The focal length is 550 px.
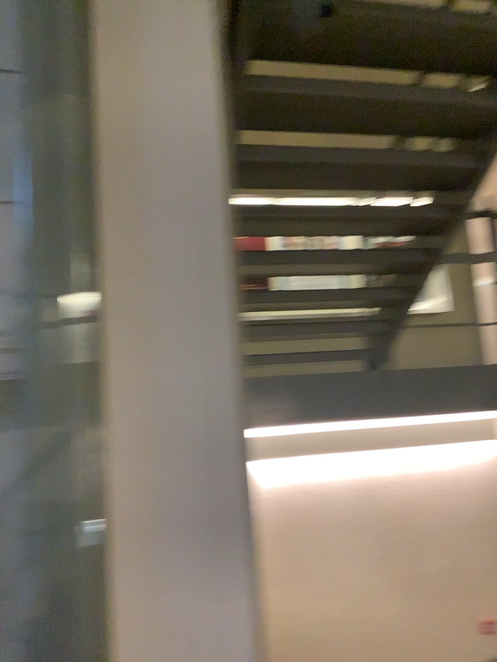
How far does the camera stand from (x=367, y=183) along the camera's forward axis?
2914 millimetres

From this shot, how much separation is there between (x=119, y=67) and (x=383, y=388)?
3.09 metres

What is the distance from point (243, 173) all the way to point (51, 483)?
70.2 inches

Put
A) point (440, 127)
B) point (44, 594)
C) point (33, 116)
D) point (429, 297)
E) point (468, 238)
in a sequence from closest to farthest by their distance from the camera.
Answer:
1. point (44, 594)
2. point (33, 116)
3. point (440, 127)
4. point (429, 297)
5. point (468, 238)

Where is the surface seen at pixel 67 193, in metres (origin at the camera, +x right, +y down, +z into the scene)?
(-0.48, -0.35, 1.48)

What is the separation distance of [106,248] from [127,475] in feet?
1.89

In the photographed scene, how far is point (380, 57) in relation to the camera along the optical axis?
2.37 meters

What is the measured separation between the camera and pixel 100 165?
1.41m

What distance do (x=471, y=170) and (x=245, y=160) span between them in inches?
50.3

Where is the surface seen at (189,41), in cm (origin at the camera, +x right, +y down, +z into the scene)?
(-17, -84, 163)

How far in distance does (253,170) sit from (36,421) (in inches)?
68.1

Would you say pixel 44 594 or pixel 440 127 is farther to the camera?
pixel 440 127

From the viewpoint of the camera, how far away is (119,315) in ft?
4.65

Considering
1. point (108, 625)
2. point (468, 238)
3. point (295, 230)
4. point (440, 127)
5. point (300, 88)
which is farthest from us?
point (468, 238)

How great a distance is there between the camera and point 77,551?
4.23ft

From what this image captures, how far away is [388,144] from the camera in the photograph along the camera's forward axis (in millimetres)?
2688

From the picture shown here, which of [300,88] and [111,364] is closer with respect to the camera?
[111,364]

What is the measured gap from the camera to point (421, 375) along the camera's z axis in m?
4.23

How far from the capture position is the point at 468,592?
4.21 meters

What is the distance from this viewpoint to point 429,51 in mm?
2371

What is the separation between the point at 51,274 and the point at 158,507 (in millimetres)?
670

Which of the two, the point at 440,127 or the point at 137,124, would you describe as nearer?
the point at 137,124

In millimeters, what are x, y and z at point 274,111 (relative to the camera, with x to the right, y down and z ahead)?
(120, -949, 2461)
